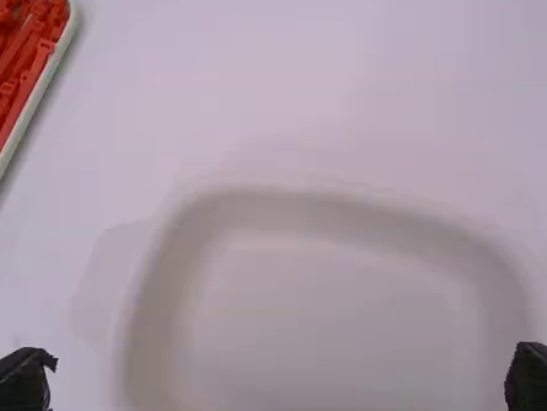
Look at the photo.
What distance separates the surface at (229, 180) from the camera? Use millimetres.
The surface at (229, 180) appears at a camera distance of 293 millimetres.
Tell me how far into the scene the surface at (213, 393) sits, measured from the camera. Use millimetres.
The surface at (213, 393) sits 245 millimetres from the camera.
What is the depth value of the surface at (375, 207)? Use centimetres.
The estimated depth of the surface at (375, 207) from the camera is 24.3 centimetres.
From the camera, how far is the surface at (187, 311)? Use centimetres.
The surface at (187, 311) has a depth from the camera of 26.1 centimetres.
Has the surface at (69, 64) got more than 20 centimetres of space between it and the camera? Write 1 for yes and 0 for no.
1
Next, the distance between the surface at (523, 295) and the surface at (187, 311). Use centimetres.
The direct distance between the surface at (523, 295) and the surface at (187, 311) works out to 16.6 centimetres.
